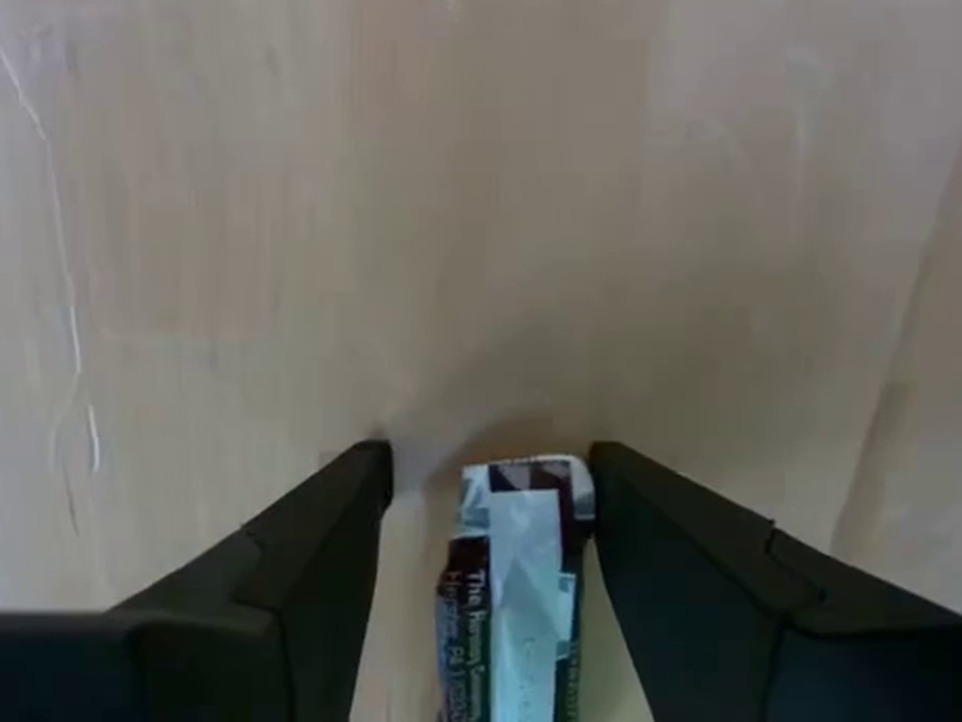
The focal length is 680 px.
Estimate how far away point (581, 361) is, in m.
0.096
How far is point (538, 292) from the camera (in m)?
0.092
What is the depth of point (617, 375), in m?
0.097
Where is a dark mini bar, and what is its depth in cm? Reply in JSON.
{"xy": [517, 579], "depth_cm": 9.2}
